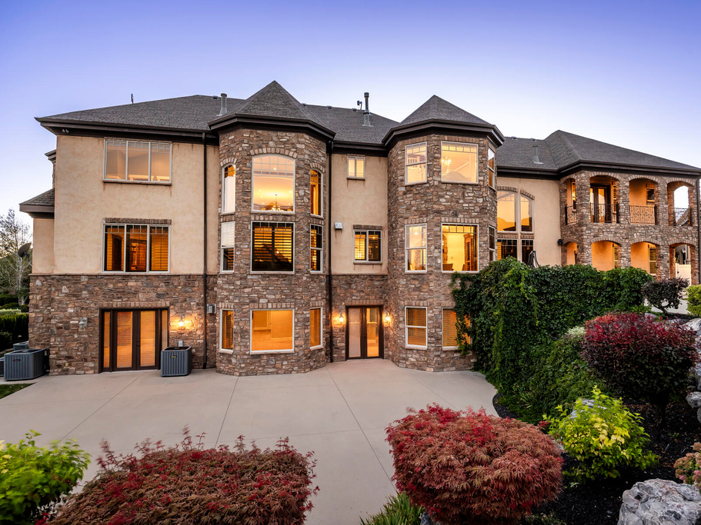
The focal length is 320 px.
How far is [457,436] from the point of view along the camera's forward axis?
335 centimetres

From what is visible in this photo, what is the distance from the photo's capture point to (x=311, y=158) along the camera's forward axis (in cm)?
1144

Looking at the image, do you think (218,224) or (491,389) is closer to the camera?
(491,389)

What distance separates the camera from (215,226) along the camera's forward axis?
11894 mm

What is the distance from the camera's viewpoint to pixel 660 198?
46.7 ft

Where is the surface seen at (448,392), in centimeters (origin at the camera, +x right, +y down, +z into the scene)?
(276, 362, 876)

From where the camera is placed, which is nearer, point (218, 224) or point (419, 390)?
point (419, 390)

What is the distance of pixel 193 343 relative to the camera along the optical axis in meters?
11.6

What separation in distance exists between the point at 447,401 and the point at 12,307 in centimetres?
3587

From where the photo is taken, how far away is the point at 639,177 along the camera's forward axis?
14.3 meters

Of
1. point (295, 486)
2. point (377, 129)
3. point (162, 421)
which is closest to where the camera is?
point (295, 486)

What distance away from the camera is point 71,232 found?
11.2 metres

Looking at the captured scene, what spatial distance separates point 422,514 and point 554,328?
784 cm

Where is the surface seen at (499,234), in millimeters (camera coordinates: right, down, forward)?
(6853, -1280, 14178)

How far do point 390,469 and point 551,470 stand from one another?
9.39 ft

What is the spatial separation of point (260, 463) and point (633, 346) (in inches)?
223

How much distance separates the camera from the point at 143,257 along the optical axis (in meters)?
11.5

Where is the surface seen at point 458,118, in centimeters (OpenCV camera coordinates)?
(402, -530, 1149)

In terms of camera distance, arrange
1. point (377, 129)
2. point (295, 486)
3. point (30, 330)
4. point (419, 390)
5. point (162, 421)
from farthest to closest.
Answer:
point (377, 129)
point (30, 330)
point (419, 390)
point (162, 421)
point (295, 486)

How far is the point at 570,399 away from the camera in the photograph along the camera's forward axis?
5883 millimetres

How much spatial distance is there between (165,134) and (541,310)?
1394 centimetres

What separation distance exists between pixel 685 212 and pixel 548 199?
8.72 meters

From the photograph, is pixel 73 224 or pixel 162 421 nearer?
pixel 162 421
